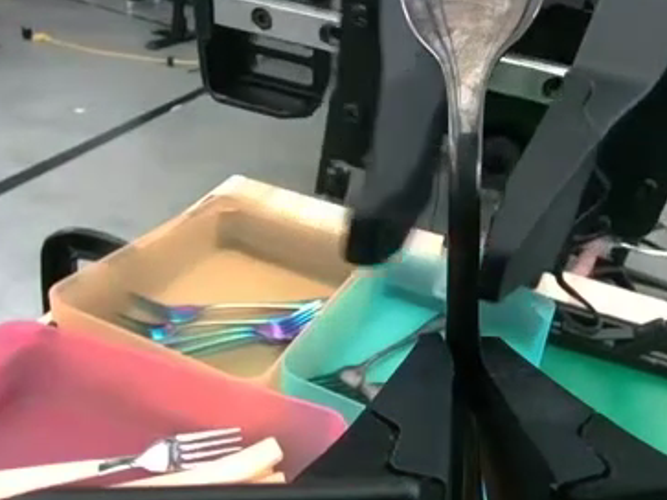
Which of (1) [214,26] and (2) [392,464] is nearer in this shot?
(2) [392,464]

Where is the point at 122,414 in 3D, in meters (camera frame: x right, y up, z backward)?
(-0.155, -0.122, -0.461)

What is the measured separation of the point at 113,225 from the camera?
231.2 centimetres

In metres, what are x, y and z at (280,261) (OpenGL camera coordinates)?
(-0.058, -0.014, -0.689)

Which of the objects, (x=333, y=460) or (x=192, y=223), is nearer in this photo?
(x=333, y=460)

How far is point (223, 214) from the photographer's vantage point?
69.3 centimetres

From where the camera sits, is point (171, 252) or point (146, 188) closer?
point (171, 252)

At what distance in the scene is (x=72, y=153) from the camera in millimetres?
2772

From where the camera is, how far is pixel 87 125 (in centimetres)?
304.3

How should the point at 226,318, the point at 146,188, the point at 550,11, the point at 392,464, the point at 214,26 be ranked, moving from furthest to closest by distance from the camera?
the point at 146,188
the point at 226,318
the point at 214,26
the point at 550,11
the point at 392,464

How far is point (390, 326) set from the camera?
61.0cm

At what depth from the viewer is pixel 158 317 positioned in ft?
1.838

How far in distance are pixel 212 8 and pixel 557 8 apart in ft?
0.310

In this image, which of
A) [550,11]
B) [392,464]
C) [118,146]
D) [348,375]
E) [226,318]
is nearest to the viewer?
[392,464]

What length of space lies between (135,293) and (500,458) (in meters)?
0.534

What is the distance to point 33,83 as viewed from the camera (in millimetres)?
3368

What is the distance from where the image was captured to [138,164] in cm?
279.3

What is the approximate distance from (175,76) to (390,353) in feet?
12.142

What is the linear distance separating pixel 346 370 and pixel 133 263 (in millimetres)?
220

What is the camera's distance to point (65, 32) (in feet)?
13.913

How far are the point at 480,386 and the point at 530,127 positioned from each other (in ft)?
0.325

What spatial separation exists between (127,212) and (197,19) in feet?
7.715

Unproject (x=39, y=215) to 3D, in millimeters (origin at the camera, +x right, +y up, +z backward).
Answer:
(-1050, 121, -2294)
